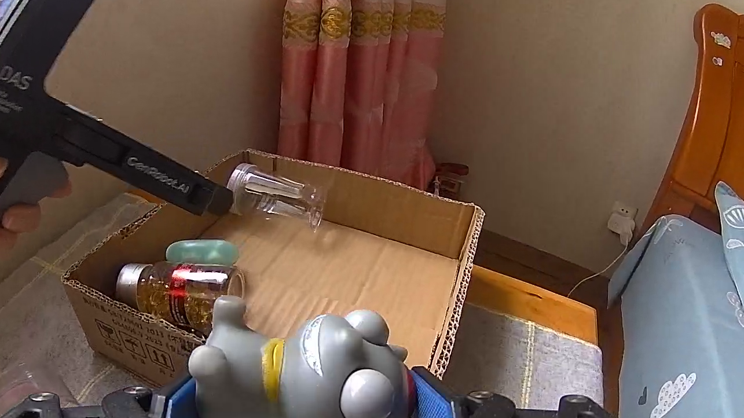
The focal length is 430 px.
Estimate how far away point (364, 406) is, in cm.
10.7
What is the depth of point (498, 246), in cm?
133.2
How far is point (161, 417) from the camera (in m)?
0.098
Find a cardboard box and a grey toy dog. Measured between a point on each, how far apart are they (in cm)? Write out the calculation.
Cardboard box: pixel (394, 249), depth: about 41.6 cm
Grey toy dog: pixel (342, 387), depth: about 11.1 cm
Offset across the image: about 9.0 cm
Depth offset = 41.6 - 11.1 = 30.5 cm
Total distance = sqrt(offset across the image^2 + depth offset^2) = sqrt(9.0^2 + 30.5^2) = 31.8 cm
